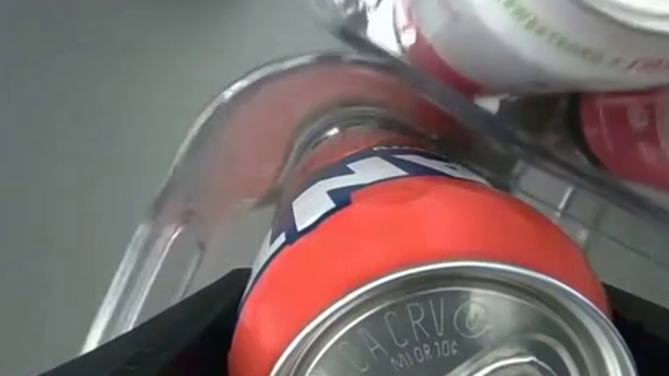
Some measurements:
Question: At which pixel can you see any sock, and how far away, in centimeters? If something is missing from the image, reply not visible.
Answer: not visible

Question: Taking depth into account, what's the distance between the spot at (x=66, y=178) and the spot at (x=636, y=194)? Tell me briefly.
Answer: The 3D distance between the spot at (x=66, y=178) and the spot at (x=636, y=194) comes to 23.3 centimetres.

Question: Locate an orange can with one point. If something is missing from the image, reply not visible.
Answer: (x=409, y=328)

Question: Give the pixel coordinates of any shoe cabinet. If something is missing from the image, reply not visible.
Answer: not visible

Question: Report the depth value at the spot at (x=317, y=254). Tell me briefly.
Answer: The camera sees the spot at (x=317, y=254) at a depth of 7.2 centimetres.

